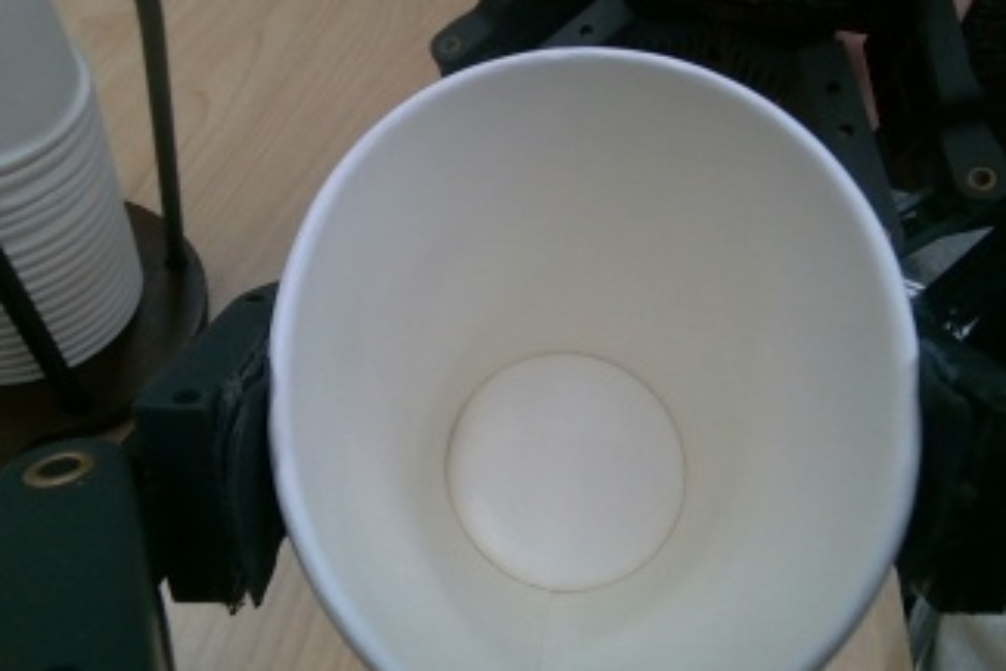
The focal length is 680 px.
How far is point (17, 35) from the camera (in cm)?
15.1
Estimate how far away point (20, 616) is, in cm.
4.7
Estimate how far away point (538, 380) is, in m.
0.122
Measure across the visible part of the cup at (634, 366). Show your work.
Actual span: about 6.9 cm
Opposite edges: (274, 366), (914, 366)
Span in the image = 914 - 274 = 640 px
